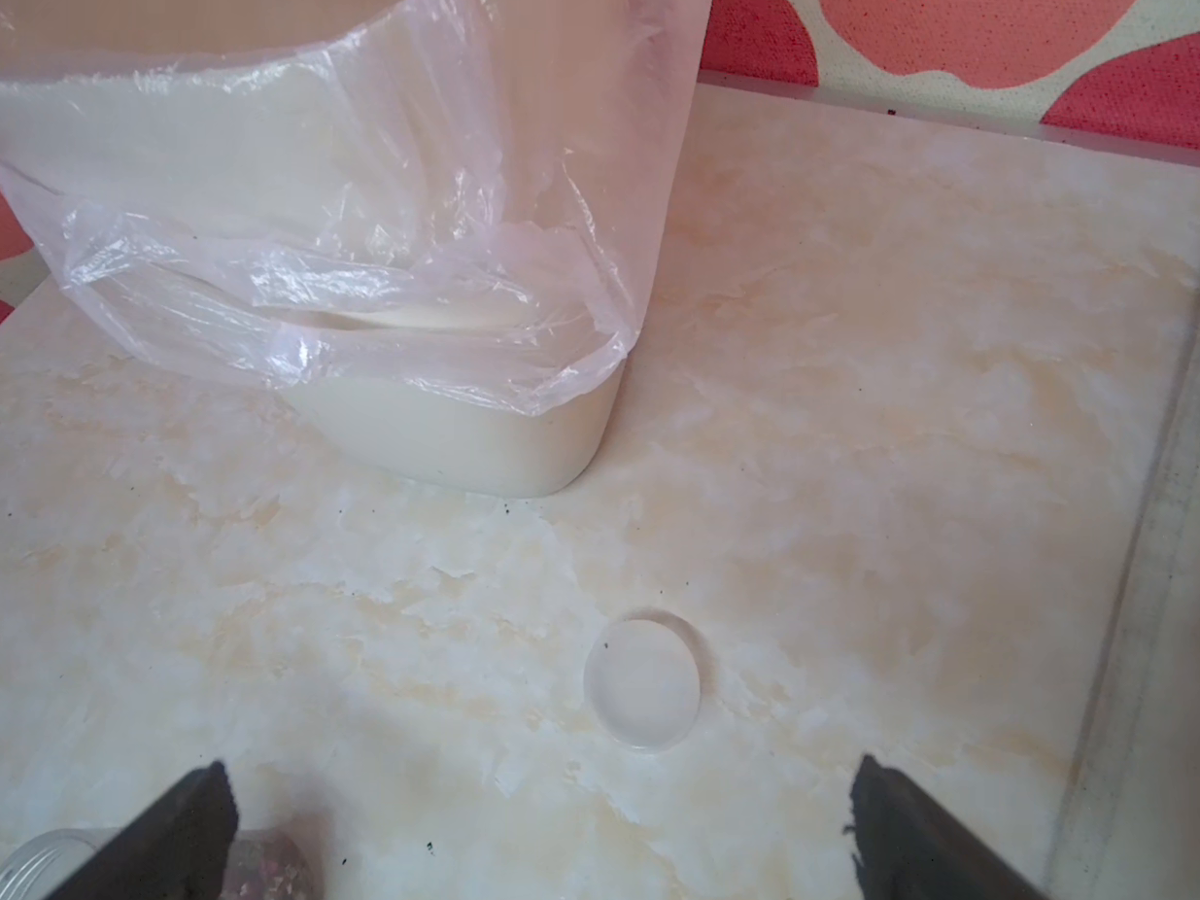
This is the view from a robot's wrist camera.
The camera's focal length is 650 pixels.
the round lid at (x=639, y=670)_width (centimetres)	5.6
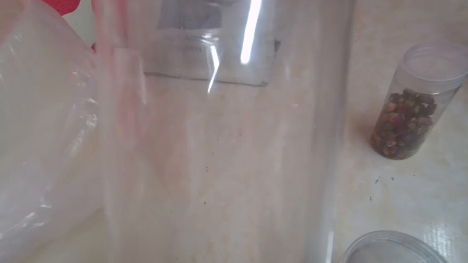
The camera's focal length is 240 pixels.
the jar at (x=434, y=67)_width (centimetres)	5.9
